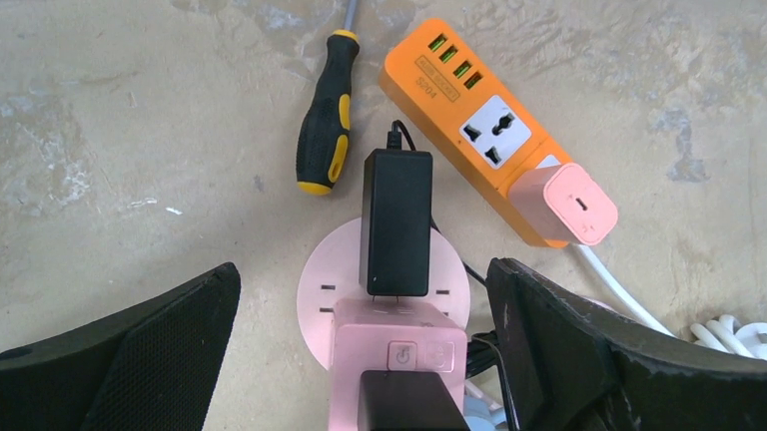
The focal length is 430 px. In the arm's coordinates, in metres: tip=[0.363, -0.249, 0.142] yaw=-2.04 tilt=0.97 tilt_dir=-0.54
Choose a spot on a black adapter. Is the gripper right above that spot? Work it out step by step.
Black adapter: pixel (398, 221)
Going straight down, the gripper lands at: (362, 260)
Offset right in the image ≈ 0.016 m
Offset up in the image ≈ 0.018 m
Image right, in the arm's axes = (cos(yaw), sin(yaw)) = (cos(-2.04), sin(-2.04)) = (-0.452, -0.892)
Image up, in the arm's axes = (-sin(yaw), cos(yaw)) = (0.892, -0.452)
Move = offset right * image right + offset up * image up = 0.016 * (-0.452, -0.892) + 0.018 * (0.892, -0.452) = (0.009, -0.022) m
Target = tip + move = (0.363, -0.249) + (0.009, -0.022) = (0.372, -0.271) m
Length of the move = sqrt(0.009^2 + (-0.022)^2) = 0.024 m
Lined up (within 0.02 m)? 0.024 >= 0.02, so no
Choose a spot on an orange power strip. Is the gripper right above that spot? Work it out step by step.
Orange power strip: pixel (462, 102)
Going straight down, the gripper lands at: (362, 260)
Offset right in the image ≈ 0.059 m
Offset up in the image ≈ 0.093 m
Image right, in the arm's axes = (cos(yaw), sin(yaw)) = (cos(-2.04), sin(-2.04)) = (-0.452, -0.892)
Image up, in the arm's axes = (-sin(yaw), cos(yaw)) = (0.892, -0.452)
Move = offset right * image right + offset up * image up = 0.059 * (-0.452, -0.892) + 0.093 * (0.892, -0.452) = (0.056, -0.095) m
Target = tip + move = (0.363, -0.249) + (0.056, -0.095) = (0.419, -0.344) m
Length of the move = sqrt(0.056^2 + (-0.095)^2) = 0.110 m
Lined up (within 0.02 m)? 0.110 >= 0.02, so no
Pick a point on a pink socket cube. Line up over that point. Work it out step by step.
Pink socket cube: pixel (398, 346)
Going straight down, the gripper lands at: (362, 260)
Offset right in the image ≈ 0.015 m
Offset up in the image ≈ -0.036 m
Image right, in the arm's axes = (cos(yaw), sin(yaw)) = (cos(-2.04), sin(-2.04)) = (-0.452, -0.892)
Image up, in the arm's axes = (-sin(yaw), cos(yaw)) = (0.892, -0.452)
Move = offset right * image right + offset up * image up = 0.015 * (-0.452, -0.892) + (-0.036) * (0.892, -0.452) = (-0.039, 0.003) m
Target = tip + move = (0.363, -0.249) + (-0.039, 0.003) = (0.324, -0.246) m
Length of the move = sqrt((-0.039)^2 + 0.003^2) = 0.039 m
Lined up to begin with (within 0.02 m)? 0.039 >= 0.02, so no
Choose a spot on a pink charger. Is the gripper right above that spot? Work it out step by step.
Pink charger: pixel (564, 204)
Going straight down, the gripper lands at: (362, 260)
Offset right in the image ≈ 0.100 m
Offset up in the image ≈ 0.028 m
Image right, in the arm's axes = (cos(yaw), sin(yaw)) = (cos(-2.04), sin(-2.04)) = (-0.452, -0.892)
Image up, in the arm's axes = (-sin(yaw), cos(yaw)) = (0.892, -0.452)
Move = offset right * image right + offset up * image up = 0.100 * (-0.452, -0.892) + 0.028 * (0.892, -0.452) = (-0.020, -0.102) m
Target = tip + move = (0.363, -0.249) + (-0.020, -0.102) = (0.343, -0.351) m
Length of the move = sqrt((-0.020)^2 + (-0.102)^2) = 0.104 m
Lined up (within 0.02 m)? 0.104 >= 0.02, so no
